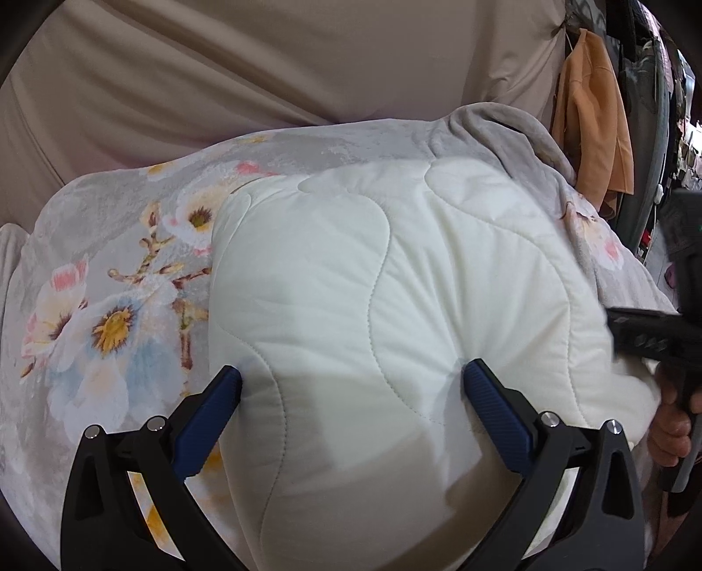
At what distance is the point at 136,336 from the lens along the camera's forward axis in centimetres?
19.8

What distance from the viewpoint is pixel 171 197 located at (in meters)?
0.328

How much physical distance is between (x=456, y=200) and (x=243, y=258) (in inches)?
4.81

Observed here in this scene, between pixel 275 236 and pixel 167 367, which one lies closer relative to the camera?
pixel 275 236

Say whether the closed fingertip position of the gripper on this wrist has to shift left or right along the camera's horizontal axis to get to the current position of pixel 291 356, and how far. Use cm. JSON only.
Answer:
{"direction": "left", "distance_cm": 2.2}

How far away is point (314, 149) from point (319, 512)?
1.434 ft

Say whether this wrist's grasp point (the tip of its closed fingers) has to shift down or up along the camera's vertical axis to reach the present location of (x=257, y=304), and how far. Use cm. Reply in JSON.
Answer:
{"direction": "up", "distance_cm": 2.6}

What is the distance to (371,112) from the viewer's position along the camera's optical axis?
0.493 metres

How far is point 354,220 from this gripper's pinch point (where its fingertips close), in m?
0.069

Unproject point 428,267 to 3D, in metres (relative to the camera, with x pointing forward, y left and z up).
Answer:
(0.120, -0.036, 0.008)

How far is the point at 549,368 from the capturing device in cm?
9.3

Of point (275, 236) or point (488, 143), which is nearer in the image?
point (275, 236)

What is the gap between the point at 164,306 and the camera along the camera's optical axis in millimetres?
226

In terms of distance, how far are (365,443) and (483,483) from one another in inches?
1.90

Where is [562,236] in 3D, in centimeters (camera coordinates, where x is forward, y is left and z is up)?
(33.0, -34.1, 7.9)

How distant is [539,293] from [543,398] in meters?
0.051

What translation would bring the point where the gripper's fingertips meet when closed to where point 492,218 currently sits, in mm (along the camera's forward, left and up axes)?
(2, -79, 72)

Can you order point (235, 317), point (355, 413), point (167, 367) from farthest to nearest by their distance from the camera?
point (167, 367)
point (235, 317)
point (355, 413)

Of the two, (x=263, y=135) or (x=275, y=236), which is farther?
(x=263, y=135)

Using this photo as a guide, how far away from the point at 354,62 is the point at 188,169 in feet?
1.186

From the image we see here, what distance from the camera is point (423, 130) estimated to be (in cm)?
46.9

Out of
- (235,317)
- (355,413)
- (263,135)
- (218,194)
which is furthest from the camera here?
(263,135)

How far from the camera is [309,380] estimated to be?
0.096 m

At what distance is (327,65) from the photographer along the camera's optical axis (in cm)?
37.3

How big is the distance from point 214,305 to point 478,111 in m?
0.584

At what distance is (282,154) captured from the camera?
1.236ft

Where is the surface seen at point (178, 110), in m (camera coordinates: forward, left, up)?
(0.338, 0.305, 0.315)
